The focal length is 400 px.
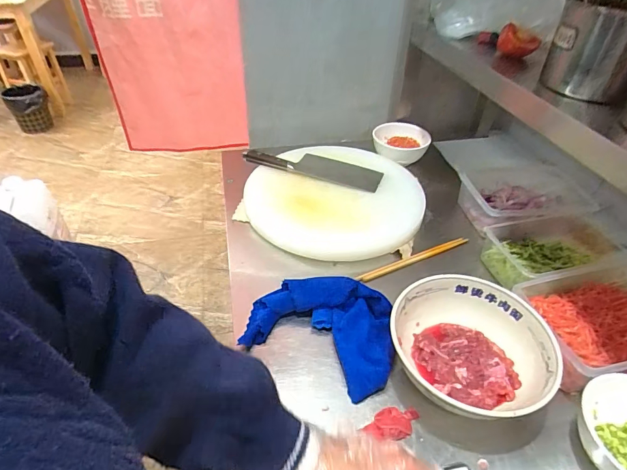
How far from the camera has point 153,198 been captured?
2319mm

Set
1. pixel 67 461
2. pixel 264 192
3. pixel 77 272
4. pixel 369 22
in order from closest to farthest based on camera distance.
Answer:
pixel 67 461 < pixel 77 272 < pixel 264 192 < pixel 369 22

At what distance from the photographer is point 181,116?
1.135 m

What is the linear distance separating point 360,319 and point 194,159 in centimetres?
230.0

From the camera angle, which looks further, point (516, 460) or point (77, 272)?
point (516, 460)

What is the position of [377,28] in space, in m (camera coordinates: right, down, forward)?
(0.166, -0.536, 1.027)

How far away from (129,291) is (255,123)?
0.767 m

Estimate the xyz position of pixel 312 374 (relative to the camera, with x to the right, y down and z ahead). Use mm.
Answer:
(-1, 194, 549)

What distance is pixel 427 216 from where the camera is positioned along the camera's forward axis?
31.93 inches

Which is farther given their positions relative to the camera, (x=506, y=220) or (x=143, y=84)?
(x=143, y=84)

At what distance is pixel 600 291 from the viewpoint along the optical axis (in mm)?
615

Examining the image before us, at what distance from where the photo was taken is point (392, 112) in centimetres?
103.4

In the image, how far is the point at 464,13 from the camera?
0.752 metres

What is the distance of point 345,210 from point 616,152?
45.6cm

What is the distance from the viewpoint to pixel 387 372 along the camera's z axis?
0.525m

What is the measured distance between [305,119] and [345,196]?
308mm

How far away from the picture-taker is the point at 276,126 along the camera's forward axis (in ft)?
3.378

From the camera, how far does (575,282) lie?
620 mm

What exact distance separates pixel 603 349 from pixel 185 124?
43.10 inches

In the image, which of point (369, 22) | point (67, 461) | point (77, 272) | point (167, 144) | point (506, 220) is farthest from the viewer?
point (167, 144)

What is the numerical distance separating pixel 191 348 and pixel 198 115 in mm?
949

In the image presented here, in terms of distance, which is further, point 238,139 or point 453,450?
point 238,139

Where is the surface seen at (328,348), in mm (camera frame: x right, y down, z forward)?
(22, 167, 581)
